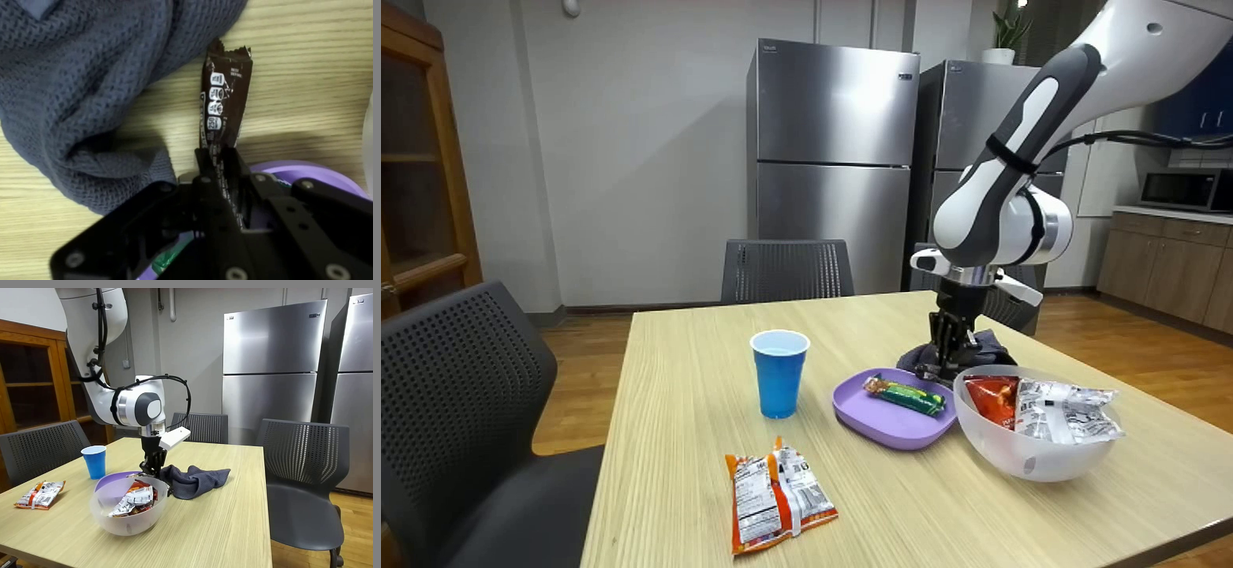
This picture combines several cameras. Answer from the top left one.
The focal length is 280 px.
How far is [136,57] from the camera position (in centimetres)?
13.5

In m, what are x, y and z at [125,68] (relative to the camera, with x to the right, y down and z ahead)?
(-0.029, -0.034, 0.135)

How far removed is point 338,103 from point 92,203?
0.182 m

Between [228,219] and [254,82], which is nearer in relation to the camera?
[228,219]

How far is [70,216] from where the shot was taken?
24.6cm

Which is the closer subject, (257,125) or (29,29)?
(29,29)

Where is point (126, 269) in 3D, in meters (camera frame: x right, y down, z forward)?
(-0.019, 0.041, 0.089)

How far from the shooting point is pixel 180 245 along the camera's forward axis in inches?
8.51

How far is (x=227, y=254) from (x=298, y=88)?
15.5cm

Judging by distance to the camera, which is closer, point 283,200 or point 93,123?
point 283,200

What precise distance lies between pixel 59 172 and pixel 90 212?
100 mm

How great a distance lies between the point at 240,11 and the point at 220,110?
0.063 m

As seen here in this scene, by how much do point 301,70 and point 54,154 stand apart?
0.164m

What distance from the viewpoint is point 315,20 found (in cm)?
18.5

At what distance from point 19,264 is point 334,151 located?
0.300 meters

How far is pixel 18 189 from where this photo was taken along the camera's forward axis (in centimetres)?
23.5

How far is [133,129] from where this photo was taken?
213mm

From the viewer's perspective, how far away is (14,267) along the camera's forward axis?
27.0 centimetres

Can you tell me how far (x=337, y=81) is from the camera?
20.0 cm

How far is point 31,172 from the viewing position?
230mm

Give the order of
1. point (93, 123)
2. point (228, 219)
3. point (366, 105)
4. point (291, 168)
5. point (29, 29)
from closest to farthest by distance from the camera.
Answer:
1. point (228, 219)
2. point (93, 123)
3. point (29, 29)
4. point (291, 168)
5. point (366, 105)

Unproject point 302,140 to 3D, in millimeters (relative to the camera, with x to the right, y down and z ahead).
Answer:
(85, 0, 217)

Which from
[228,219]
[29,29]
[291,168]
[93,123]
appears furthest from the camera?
[291,168]
